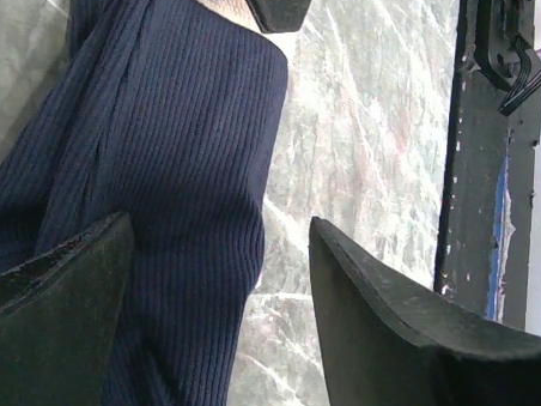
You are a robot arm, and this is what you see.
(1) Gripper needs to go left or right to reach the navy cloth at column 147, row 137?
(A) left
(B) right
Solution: A
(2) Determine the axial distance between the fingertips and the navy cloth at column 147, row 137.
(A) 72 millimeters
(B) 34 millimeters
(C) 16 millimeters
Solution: C
